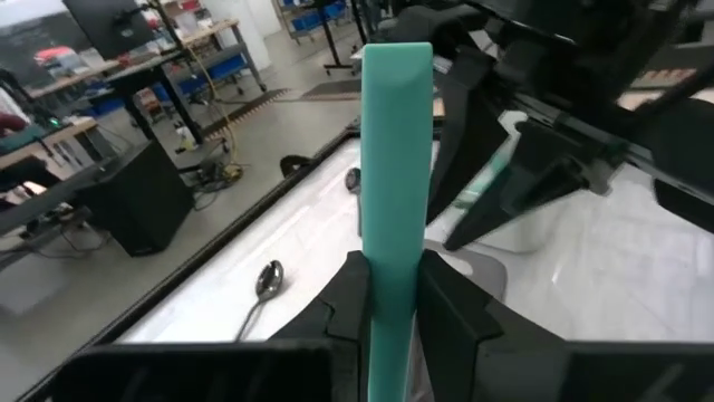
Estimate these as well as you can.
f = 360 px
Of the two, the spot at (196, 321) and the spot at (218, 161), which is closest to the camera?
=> Should be the spot at (196, 321).
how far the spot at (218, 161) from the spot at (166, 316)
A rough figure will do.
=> Somewhere around 315 cm.
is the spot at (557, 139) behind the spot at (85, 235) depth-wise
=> Nope
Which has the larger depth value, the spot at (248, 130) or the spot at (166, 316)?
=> It would be the spot at (248, 130).
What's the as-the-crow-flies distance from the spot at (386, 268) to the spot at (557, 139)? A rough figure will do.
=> 9 cm or so.
